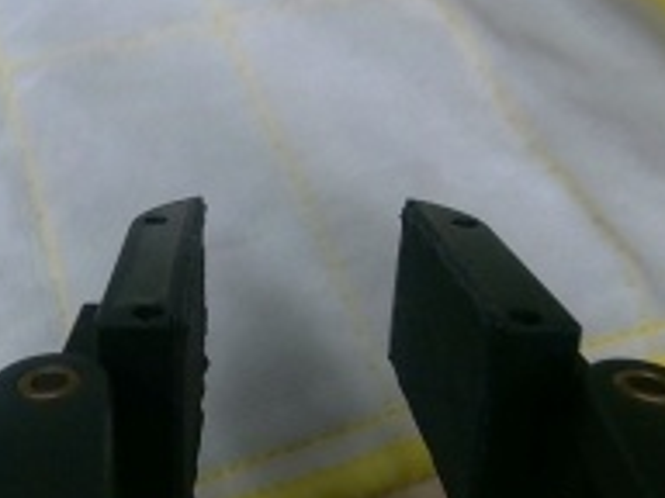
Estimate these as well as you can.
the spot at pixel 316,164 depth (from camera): 14.5 centimeters
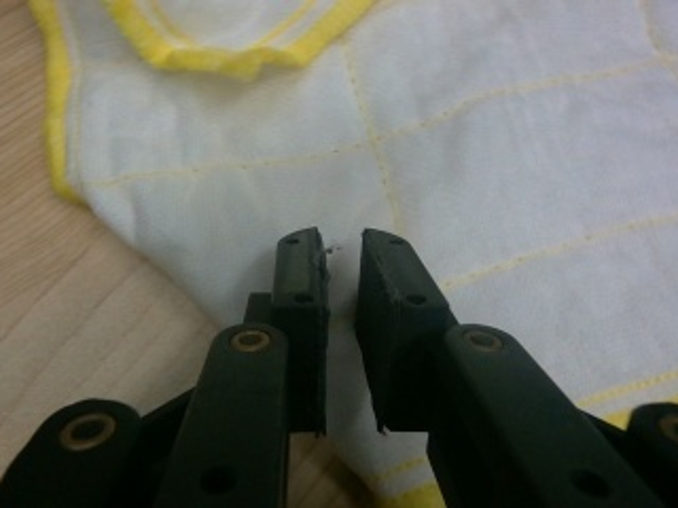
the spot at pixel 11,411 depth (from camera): 10.1 centimeters
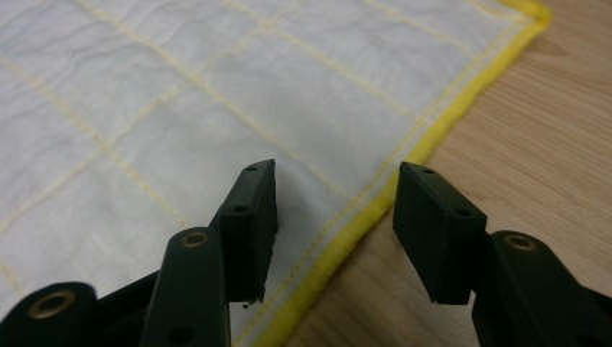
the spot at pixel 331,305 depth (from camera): 10.0 centimeters
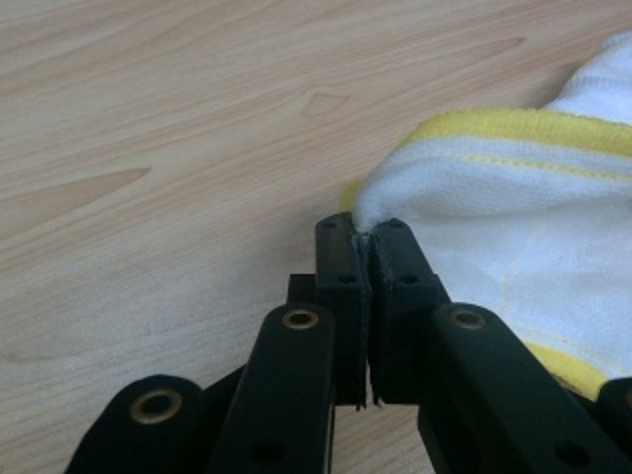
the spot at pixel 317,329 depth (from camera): 7.0 centimeters
